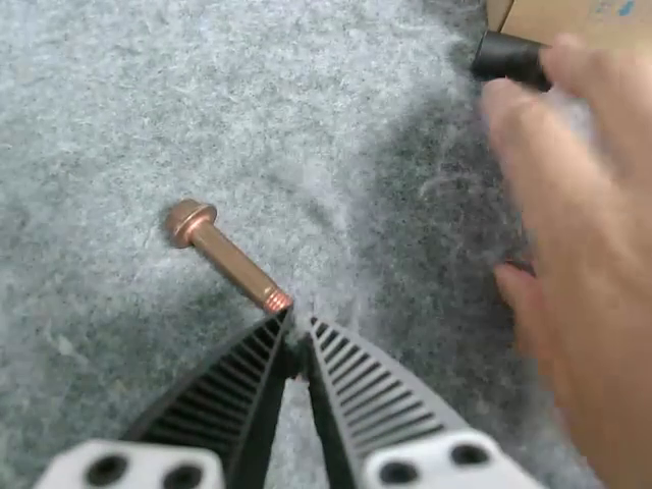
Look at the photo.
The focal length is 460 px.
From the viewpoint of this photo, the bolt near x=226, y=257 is 16.6 centimeters away.
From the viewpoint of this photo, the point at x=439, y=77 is 20.4 centimeters away.
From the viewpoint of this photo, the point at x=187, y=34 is 21.5 centimeters away.
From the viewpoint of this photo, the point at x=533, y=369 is 15.8 centimeters away.
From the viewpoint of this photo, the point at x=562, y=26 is 19.6 centimeters away.
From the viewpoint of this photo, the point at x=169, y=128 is 19.6 centimeters away.
